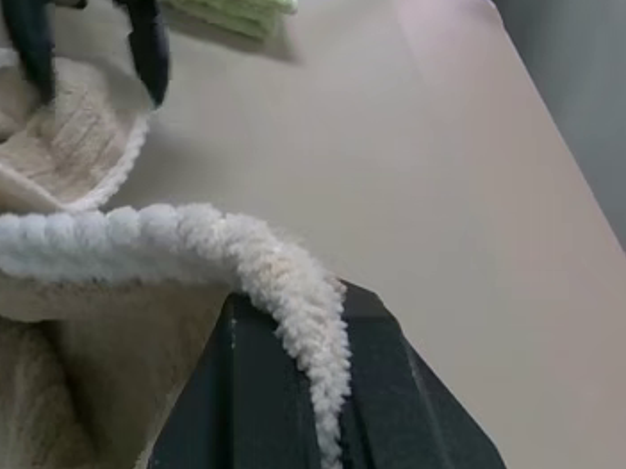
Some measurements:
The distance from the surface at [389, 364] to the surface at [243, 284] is 19 millimeters.
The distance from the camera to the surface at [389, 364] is 71 millimeters.
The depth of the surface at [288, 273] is 76 millimeters.
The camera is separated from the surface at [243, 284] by 79 millimeters.
